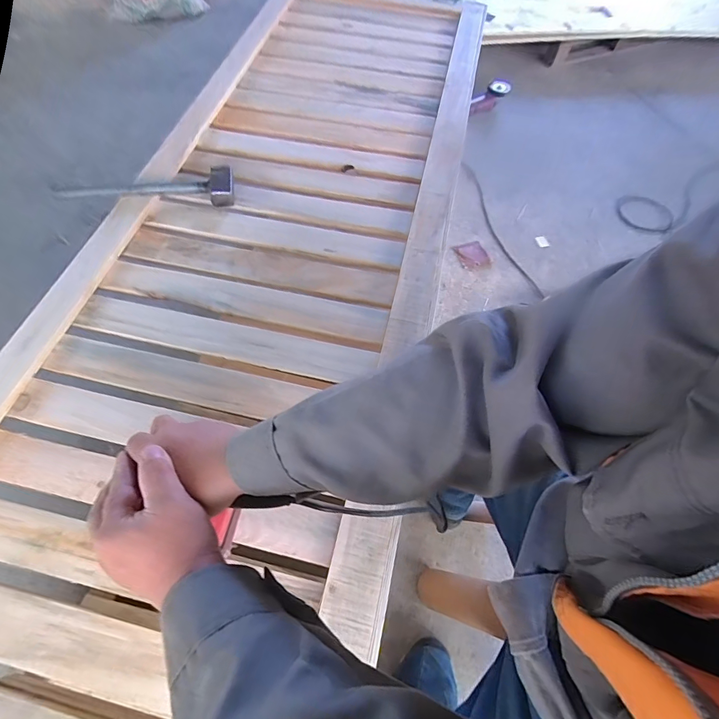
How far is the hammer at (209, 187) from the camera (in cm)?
70.3
